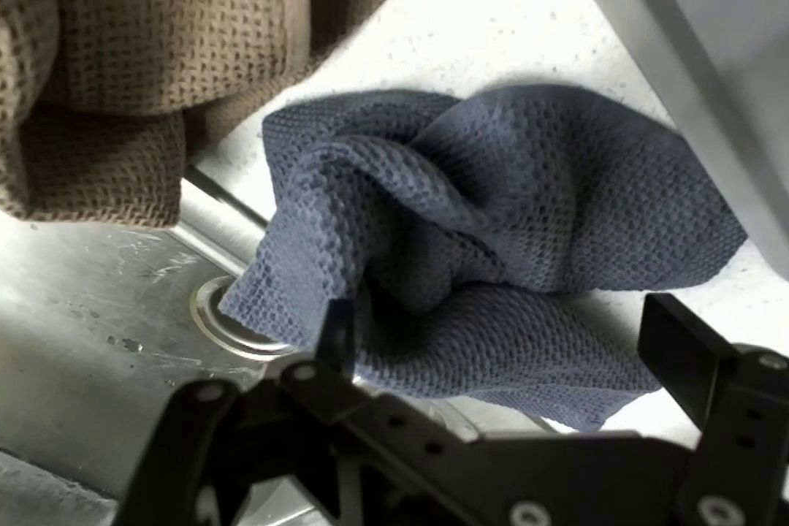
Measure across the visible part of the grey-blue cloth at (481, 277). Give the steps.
Physical span ≈ 12.2 cm
Opposite edges: (454, 395), (526, 86)
Span in the image = √((526 - 454)² + (395 - 86)²) = 317 px
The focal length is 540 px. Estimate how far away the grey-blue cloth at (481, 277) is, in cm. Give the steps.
Depth = focal length × physical span / span in the image = 540 × 12.2 / 317 = 20.8 cm
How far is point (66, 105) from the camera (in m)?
0.177
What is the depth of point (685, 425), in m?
0.318
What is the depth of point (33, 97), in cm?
13.7
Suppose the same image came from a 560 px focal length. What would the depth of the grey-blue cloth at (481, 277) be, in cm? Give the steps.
Depth = focal length × physical span / span in the image = 560 × 12.2 / 317 = 21.6 cm
